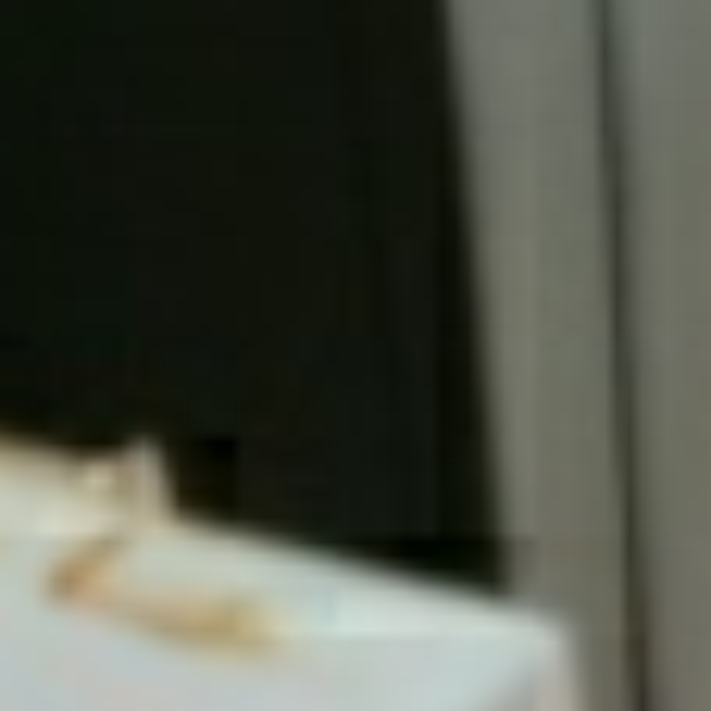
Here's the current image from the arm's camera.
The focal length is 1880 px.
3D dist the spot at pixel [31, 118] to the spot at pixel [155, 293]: 0.4 in
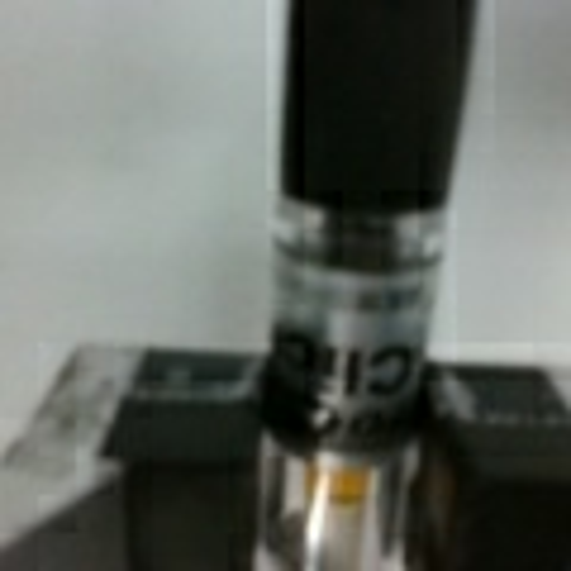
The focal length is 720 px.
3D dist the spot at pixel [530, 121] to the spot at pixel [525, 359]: 1.6 in
